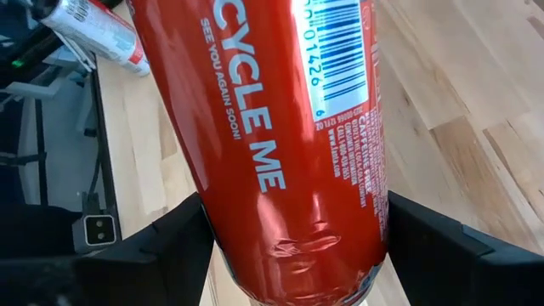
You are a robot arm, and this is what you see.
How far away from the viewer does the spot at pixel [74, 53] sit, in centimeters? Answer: 51.9 cm, roughly.
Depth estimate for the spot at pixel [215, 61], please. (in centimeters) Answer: Estimated at 6.0 cm.
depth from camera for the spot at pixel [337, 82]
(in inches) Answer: Maybe 2.5 in.
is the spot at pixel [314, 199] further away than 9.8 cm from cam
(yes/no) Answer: No.
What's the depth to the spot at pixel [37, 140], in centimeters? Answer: Approximately 200.7 cm.
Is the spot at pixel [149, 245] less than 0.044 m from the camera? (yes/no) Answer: No.
